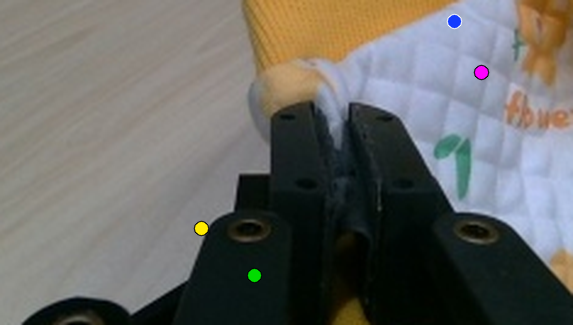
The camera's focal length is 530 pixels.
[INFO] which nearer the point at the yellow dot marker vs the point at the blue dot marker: The point at the blue dot marker.
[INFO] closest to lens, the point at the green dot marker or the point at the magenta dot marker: The point at the green dot marker.
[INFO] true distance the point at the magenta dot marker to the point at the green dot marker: 8 centimeters.
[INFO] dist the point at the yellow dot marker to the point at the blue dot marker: 16 centimeters.
